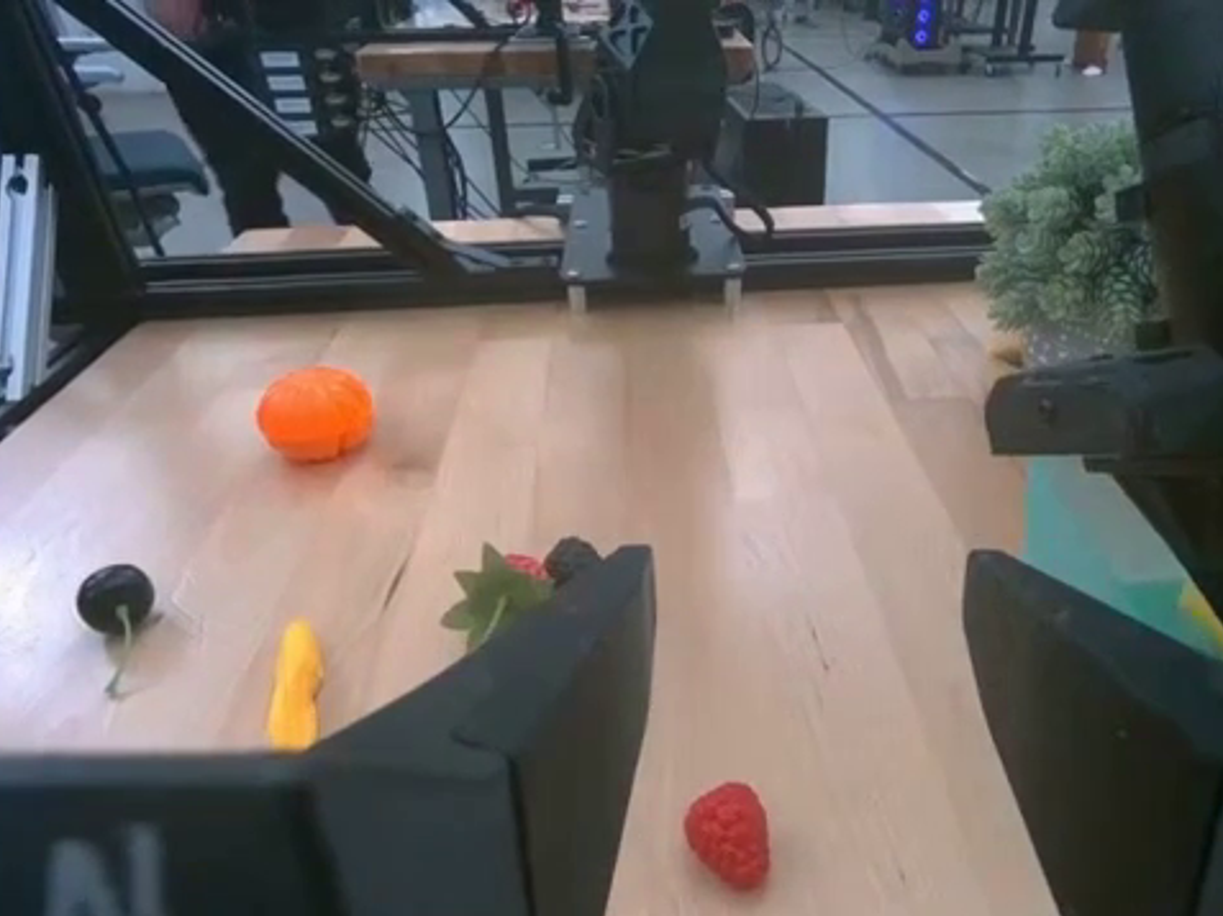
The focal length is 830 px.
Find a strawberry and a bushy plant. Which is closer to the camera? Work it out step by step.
Strawberry: at (726, 822), depth ≈ 23.1 cm
Bushy plant: at (1067, 280), depth ≈ 37.8 cm
Depths: 23.1 < 37.8
Answer: strawberry
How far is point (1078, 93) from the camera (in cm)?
459.0
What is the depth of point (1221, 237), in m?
0.22
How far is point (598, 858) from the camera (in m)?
0.08
